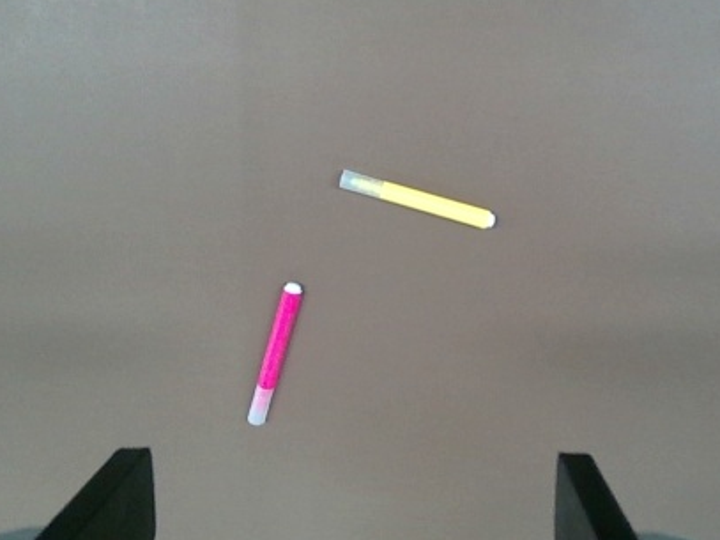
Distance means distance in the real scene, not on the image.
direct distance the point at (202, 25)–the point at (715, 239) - 0.465 m
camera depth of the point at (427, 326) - 0.601 m
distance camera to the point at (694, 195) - 0.555 m
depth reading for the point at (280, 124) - 0.569 m
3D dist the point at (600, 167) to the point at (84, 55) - 0.438 m
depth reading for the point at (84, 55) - 0.567 m
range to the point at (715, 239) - 0.562 m
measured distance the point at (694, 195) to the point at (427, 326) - 0.253 m
